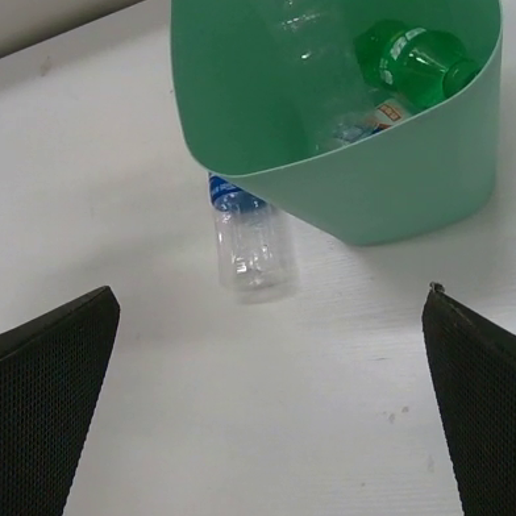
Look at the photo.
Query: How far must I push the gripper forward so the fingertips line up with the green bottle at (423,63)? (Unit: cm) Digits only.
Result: 29.0
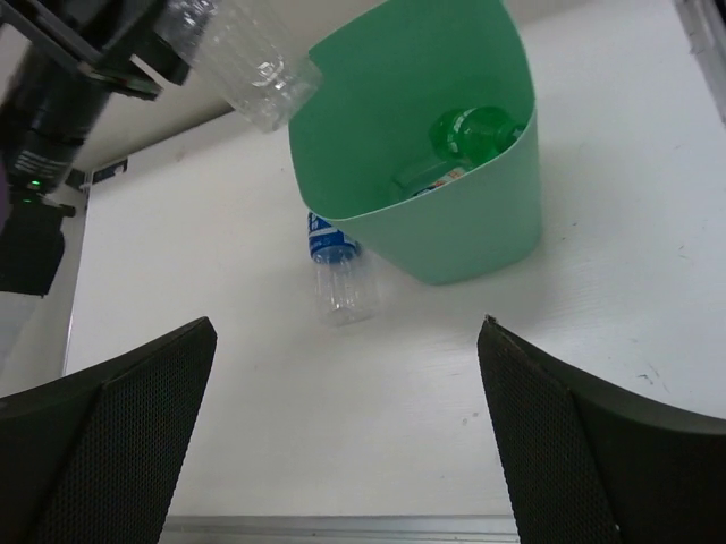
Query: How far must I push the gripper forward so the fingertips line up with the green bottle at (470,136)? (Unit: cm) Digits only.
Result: 32.8
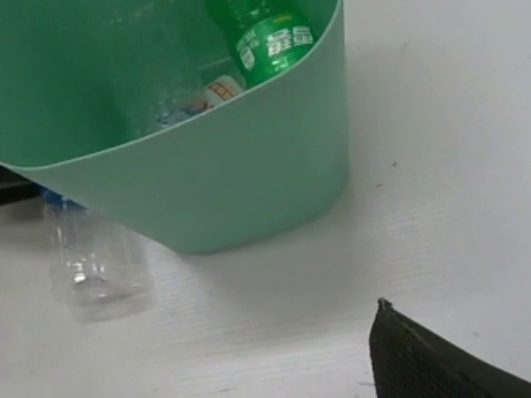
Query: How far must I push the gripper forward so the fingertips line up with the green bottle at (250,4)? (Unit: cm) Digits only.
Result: 32.8
